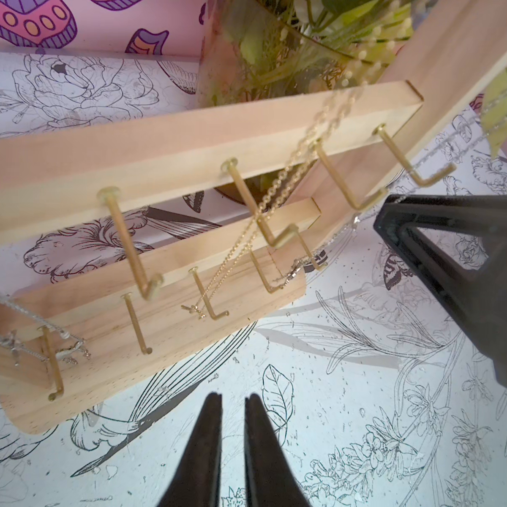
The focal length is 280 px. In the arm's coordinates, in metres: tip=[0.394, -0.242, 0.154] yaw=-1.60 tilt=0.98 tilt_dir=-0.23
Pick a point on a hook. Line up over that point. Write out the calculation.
Hook: at (110, 192)
Going straight down, the gripper lands at: (182, 409)
Gap right in the picture ≈ -0.046 m
Gap up in the picture ≈ 0.051 m
Picture right, in the arm's axes = (cos(yaw), sin(yaw)) = (cos(-1.60), sin(-1.60)) = (-0.029, -1.000)
Picture up, in the arm's axes = (-sin(yaw), cos(yaw)) = (1.000, -0.029)
Move = gap right * picture right + gap up * picture up = -0.046 * (-0.029, -1.000) + 0.051 * (1.000, -0.029) = (0.052, 0.045) m
Goal = tip + move = (0.394, -0.242) + (0.052, 0.045) = (0.446, -0.197) m
Length of the move = sqrt(0.052^2 + 0.045^2) = 0.069 m
Lined up to begin with (within 0.02 m)? 0.069 >= 0.02, so no
